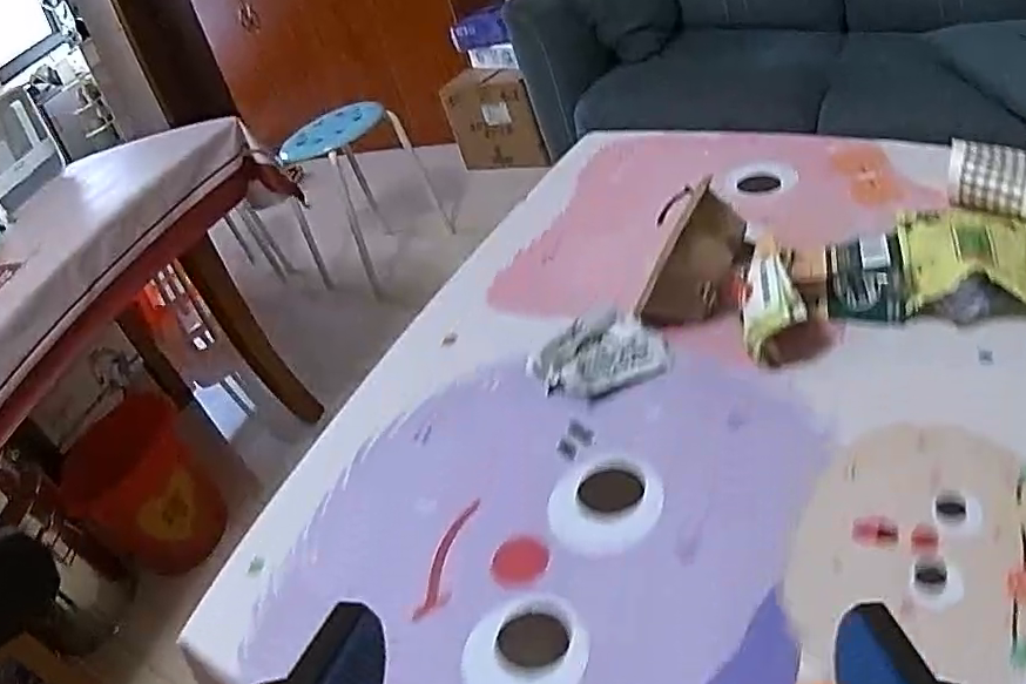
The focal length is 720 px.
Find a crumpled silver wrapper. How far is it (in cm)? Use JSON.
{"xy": [602, 351], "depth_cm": 50.0}
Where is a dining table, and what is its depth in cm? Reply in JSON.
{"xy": [115, 234], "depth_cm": 90.3}
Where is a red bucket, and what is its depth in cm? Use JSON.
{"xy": [144, 486], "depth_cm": 119.1}
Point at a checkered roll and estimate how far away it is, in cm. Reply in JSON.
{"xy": [998, 175], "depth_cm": 49.5}
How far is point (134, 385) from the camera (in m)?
1.579
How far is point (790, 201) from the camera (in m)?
0.593
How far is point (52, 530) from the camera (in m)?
1.138
